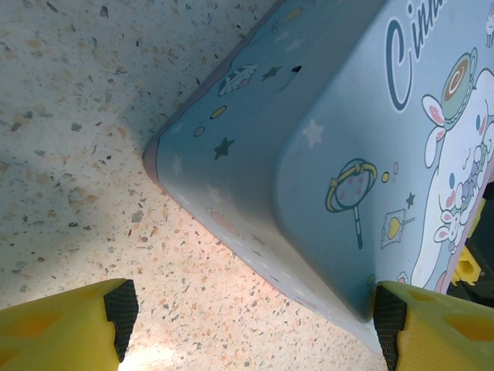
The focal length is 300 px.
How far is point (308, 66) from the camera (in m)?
0.079
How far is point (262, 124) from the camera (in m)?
0.073
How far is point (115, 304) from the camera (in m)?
0.082
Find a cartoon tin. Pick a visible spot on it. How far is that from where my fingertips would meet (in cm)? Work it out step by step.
Where the fingertips would meet: pixel (251, 295), depth ≈ 9.3 cm
Cartoon tin: pixel (308, 154), depth ≈ 6.5 cm
Ahead = object depth - fingertip depth = 6.5 - 9.3 = -2.8 cm
Right of the fingertips ≈ 1.2 cm
Down from the fingertips ≈ -4.1 cm
Distance = sqrt(ahead^2 + right^2 + down^2) = sqrt((-2.8)^2 + 1.2^2 + (-4.1)^2) = 5.1 cm
